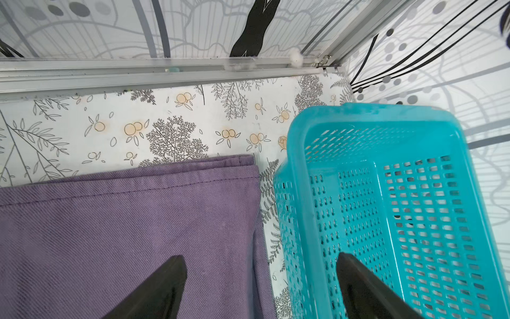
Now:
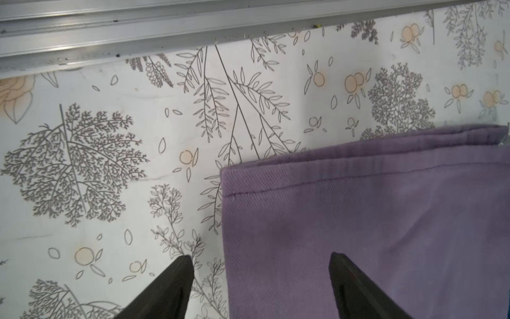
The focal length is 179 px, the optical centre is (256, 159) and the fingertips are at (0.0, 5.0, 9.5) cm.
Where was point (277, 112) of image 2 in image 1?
[55, 149]
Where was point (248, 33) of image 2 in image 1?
[32, 96]
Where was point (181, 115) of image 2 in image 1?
out of view
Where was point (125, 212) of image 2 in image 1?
out of view
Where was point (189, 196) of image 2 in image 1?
out of view
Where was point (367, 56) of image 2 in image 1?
[146, 111]
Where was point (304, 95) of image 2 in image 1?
[84, 137]
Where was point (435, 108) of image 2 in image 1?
[208, 144]
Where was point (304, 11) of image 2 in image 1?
[89, 82]
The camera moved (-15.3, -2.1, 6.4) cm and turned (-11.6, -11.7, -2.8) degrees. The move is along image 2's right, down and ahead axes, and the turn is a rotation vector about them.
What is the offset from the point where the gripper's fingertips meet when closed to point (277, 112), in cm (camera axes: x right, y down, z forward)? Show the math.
In image 1: (55, 149)
Lens distortion: small
Without the rotation = (55, 149) rotated by (11.6, 11.7, 2.8) degrees = (120, 109)
Shift in x = 120 − 277 = -157 px
Pixels from centre = 120 − 256 = -136 px
Depth = (focal length × move right − pixels from centre × move ahead) / shift = (179 × (-15.3) − (-136) × 6.4) / (-157) = (-2738.7 − (-870.4)) / (-157) = -1868.3 / (-157) = 11.9 cm
Right of the camera ≈ 1.4 cm
Down from the camera ≈ -2.9 cm
From the fingertips = (right, down, depth) − fingertips = (1.4, -2.9, 11.9) − (0.0, 5.0, 9.5) = (1.4, -7.9, 2.4) cm
Is that point where the fingertips would close? no
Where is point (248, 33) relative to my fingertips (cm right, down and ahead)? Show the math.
In image 1: (32, 96)
Lens distortion: small
Without the rotation = (32, 96) rotated by (11.6, 11.7, 2.8) degrees = (97, 60)
Shift in x = 97 − 248 = -151 px
Pixels from centre = 97 − 256 = -159 px
Depth = (focal length × move right − pixels from centre × move ahead) / shift = (179 × (-15.3) − (-159) × 6.4) / (-151) = (-2738.7 − (-1017.6)) / (-151) = -1721.1 / (-151) = 11.4 cm
Right of the camera ≈ -0.5 cm
Down from the camera ≈ -7.5 cm
From the fingertips = (right, down, depth) − fingertips = (-0.5, -7.5, 11.4) − (0.0, 5.0, 9.5) = (-0.5, -12.5, 1.9) cm
Is that point where the fingertips would close? no
